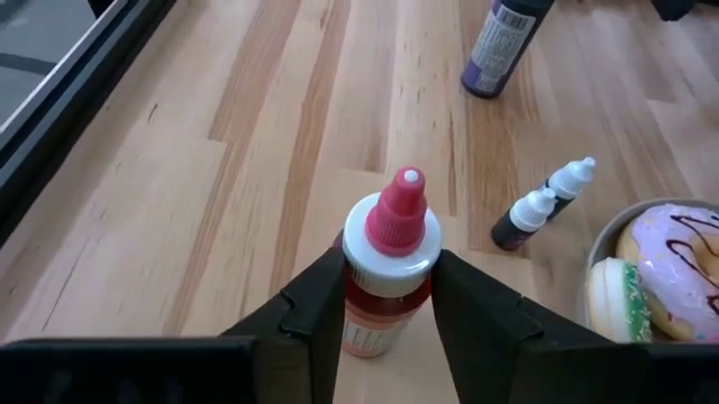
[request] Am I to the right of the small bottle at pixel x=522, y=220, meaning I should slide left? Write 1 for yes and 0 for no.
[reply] 0
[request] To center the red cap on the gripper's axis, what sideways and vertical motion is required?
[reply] left by 2 mm / up by 22 mm
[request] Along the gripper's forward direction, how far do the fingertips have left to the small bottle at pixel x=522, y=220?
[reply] 79 mm
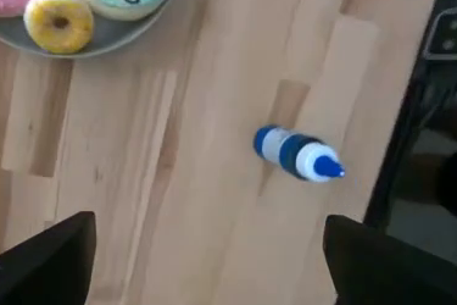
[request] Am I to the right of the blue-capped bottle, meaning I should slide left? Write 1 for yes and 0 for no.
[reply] 0
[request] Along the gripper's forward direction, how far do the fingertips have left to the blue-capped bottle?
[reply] 178 mm
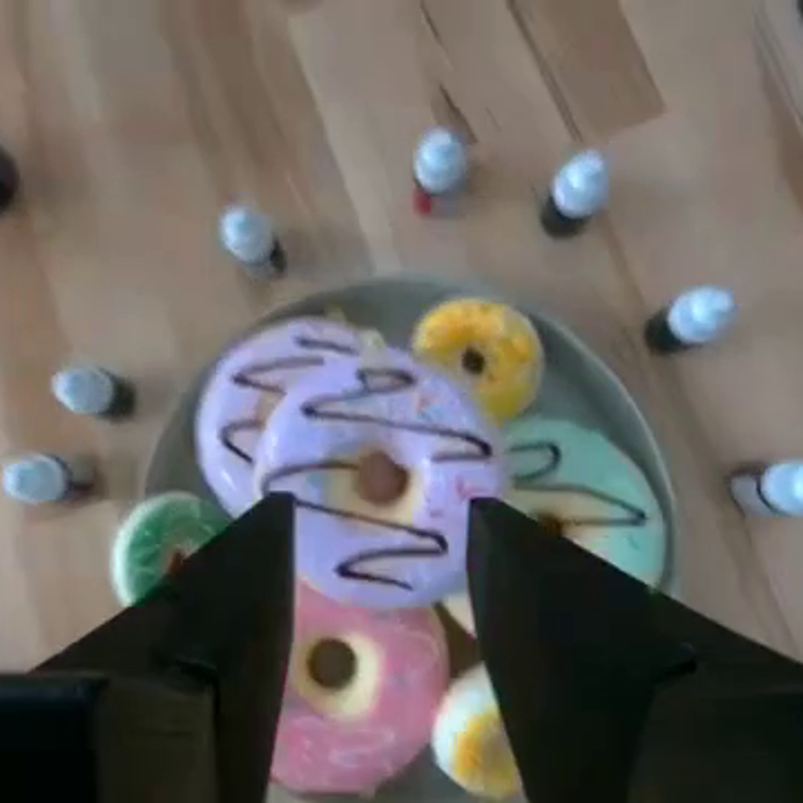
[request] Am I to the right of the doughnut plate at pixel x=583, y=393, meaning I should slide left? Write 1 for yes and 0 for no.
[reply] 0
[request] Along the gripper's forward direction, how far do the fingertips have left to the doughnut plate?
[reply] 152 mm
